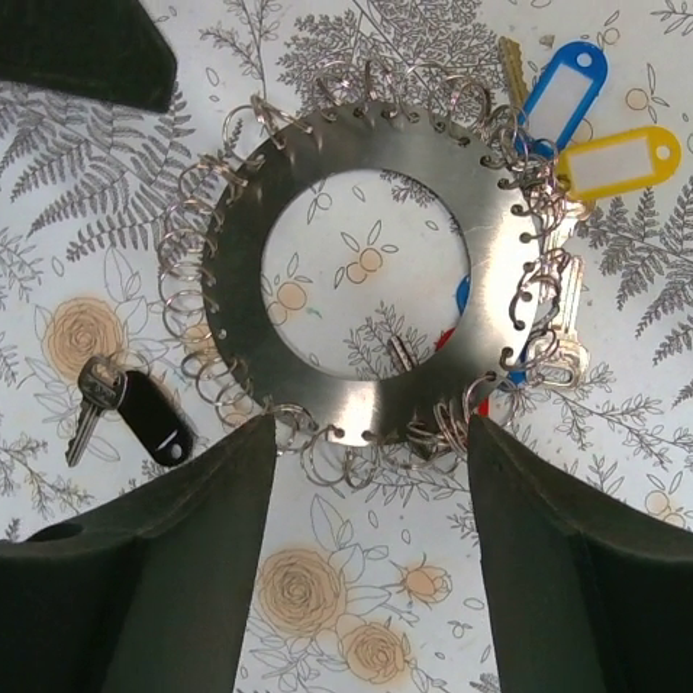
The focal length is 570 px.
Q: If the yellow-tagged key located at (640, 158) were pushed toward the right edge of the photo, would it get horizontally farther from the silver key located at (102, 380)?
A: Yes.
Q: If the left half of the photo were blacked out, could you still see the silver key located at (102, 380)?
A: No.
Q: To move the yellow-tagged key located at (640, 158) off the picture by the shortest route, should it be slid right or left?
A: Right.
